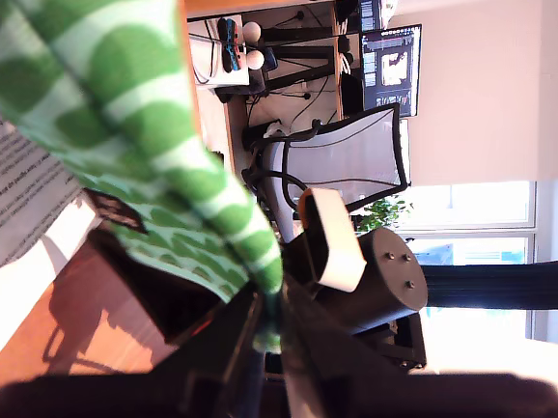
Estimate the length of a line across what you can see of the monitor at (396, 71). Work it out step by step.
True size ≈ 36.1 cm
Edges: (363, 71), (418, 71)
Apparent size = 418 − 363 = 55 px
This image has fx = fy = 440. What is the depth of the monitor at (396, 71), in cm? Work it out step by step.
Distance = focal length × true size / apparent size = 440 × 36.1 / 55 = 288.8 cm
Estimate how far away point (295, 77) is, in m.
3.076
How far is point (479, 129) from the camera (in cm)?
338.7
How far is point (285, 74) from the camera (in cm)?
309.7
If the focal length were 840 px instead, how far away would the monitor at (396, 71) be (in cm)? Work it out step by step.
Distance = focal length × true size / apparent size = 840 × 36.1 / 55 = 551.3 cm
